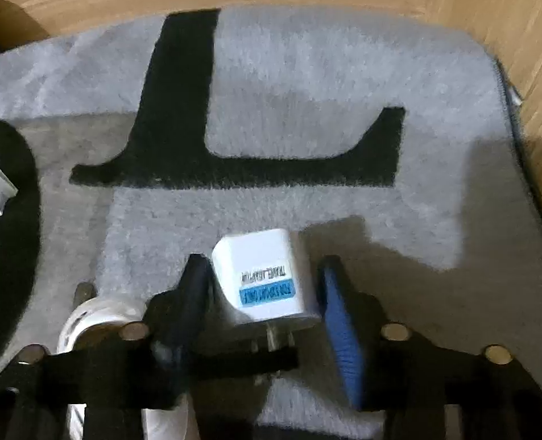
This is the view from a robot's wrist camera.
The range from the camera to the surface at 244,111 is one hundred seventy-eight millimetres.
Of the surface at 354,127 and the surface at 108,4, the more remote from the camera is the surface at 108,4.
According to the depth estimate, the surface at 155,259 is one hundred forty-two millimetres from the camera.
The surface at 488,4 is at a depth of one hundred fifty-seven millimetres.
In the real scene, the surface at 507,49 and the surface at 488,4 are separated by thirty-five millimetres, point to point.
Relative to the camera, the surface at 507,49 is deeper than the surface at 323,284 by forty-five millimetres.
